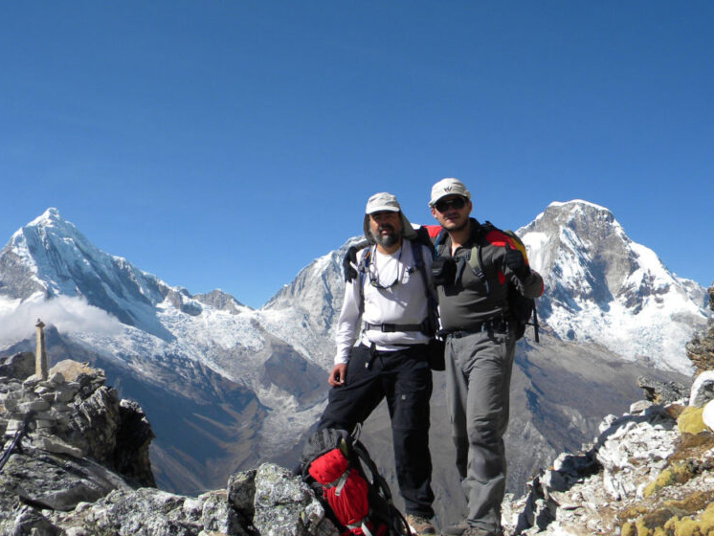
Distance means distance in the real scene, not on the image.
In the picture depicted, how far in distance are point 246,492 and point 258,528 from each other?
52cm

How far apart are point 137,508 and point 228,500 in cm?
100

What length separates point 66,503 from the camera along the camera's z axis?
8102 mm

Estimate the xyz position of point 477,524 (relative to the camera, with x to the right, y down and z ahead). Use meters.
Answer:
(1.45, 3.06, 6.37)

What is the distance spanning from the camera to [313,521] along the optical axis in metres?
5.78

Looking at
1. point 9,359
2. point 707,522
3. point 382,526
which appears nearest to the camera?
point 707,522

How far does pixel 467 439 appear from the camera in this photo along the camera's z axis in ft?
23.6

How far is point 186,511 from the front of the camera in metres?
6.35

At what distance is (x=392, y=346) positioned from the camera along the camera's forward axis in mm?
7003

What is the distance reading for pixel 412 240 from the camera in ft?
23.8

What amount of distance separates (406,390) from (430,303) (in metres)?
1.20

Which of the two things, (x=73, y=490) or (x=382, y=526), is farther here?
(x=73, y=490)

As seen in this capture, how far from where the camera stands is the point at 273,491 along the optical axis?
20.1ft

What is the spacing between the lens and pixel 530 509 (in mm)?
7424

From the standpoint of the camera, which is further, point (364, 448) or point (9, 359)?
point (9, 359)

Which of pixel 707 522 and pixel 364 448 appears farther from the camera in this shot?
pixel 364 448

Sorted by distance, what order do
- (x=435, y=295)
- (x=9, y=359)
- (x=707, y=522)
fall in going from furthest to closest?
(x=9, y=359) → (x=435, y=295) → (x=707, y=522)

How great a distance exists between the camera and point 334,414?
687 cm

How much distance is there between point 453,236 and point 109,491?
22.6 feet

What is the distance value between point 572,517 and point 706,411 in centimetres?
240

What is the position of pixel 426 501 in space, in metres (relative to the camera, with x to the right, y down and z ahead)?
(0.93, 3.08, 7.08)

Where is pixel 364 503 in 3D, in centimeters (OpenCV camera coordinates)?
(10, 266, 608)

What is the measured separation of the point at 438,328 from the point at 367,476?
206 centimetres
